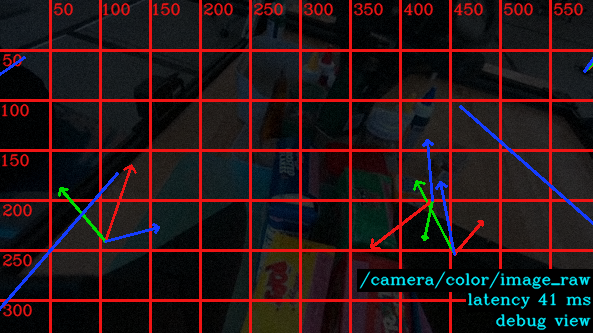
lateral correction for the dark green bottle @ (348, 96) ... Right.
